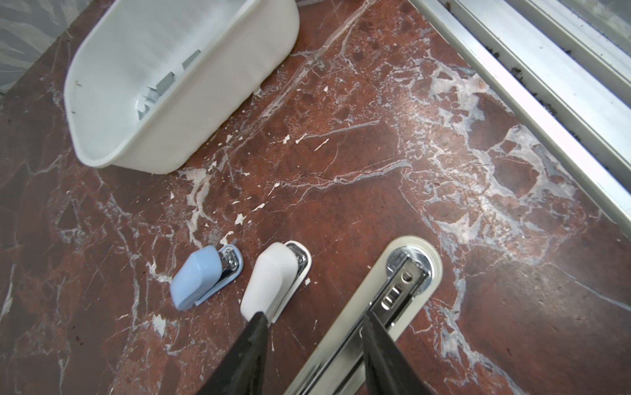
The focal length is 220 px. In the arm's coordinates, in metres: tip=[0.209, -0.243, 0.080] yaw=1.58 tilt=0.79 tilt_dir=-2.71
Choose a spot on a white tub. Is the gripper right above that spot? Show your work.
White tub: pixel (145, 37)
Going straight down, the gripper lands at: (349, 296)
Error right in the picture: about -0.223 m
Error up in the picture: about 0.261 m
Picture right, in the arm's axes = (cos(yaw), sin(yaw)) = (cos(1.58), sin(1.58)) = (-0.009, 1.000)
Picture up, in the arm's axes = (-sin(yaw), cos(yaw)) = (-1.000, -0.009)
Move = error right * picture right + error up * picture up = -0.223 * (-0.009, 1.000) + 0.261 * (-1.000, -0.009) = (-0.259, -0.225) m
New position = tip + move = (0.209, -0.243) + (-0.259, -0.225) = (-0.050, -0.468) m
Length of the move = sqrt((-0.259)^2 + (-0.225)^2) = 0.343 m
Lined up (within 0.02 m)? 0.343 >= 0.02, so no
